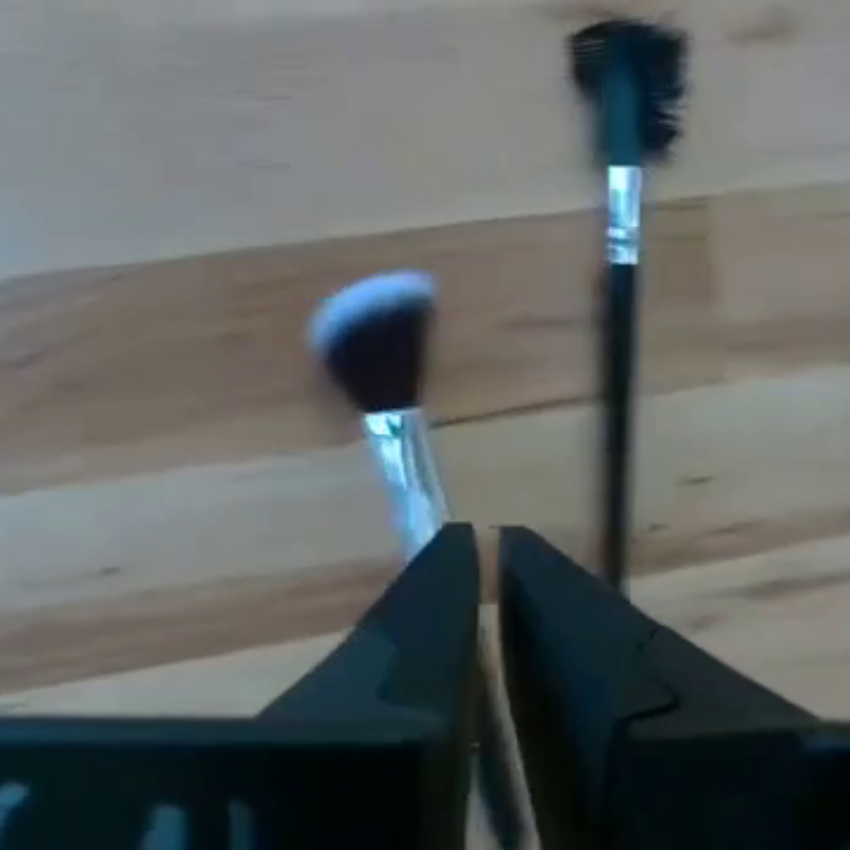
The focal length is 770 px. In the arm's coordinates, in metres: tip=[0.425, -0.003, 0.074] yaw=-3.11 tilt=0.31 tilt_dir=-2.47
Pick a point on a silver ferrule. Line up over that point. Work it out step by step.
Silver ferrule: pixel (421, 494)
Where the gripper would land: (402, 473)
Gap right in the picture ≈ 0.005 m
Gap up in the picture ≈ -0.005 m
Picture right, in the arm's axes = (cos(yaw), sin(yaw)) = (cos(-3.11), sin(-3.11)) = (-1.000, -0.032)
Picture up, in the arm's axes = (-sin(yaw), cos(yaw)) = (0.032, -1.000)
Move = gap right × picture right + gap up × picture up = 0.005 × (-1.000, -0.032) + (-0.005) × (0.032, -1.000) = (-0.005, 0.005) m
New position = tip + move = (0.425, -0.003) + (-0.005, 0.005) = (0.420, 0.002) m
Distance to move = √((-0.005)² + 0.005²) = 0.007 m
Lined up already (within 0.02 m)? 0.007 < 0.02, so yes
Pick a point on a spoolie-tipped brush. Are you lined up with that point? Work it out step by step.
Spoolie-tipped brush: pixel (617, 282)
Where the gripper would land: (402, 473)
Gap right in the picture ≈ 0.047 m
Gap up in the picture ≈ 0.043 m
Picture right, in the arm's axes = (cos(yaw), sin(yaw)) = (cos(-3.11), sin(-3.11)) = (-1.000, -0.032)
Picture up, in the arm's axes = (-sin(yaw), cos(yaw)) = (0.032, -1.000)
Move = gap right × picture right + gap up × picture up = 0.047 × (-1.000, -0.032) + 0.043 × (0.032, -1.000) = (-0.046, -0.045) m
New position = tip + move = (0.425, -0.003) + (-0.046, -0.045) = (0.379, -0.048) m
Distance to move = √((-0.046)² + (-0.045)²) = 0.064 m
Lined up (within 0.02 m)? 0.064 ≥ 0.02, so no
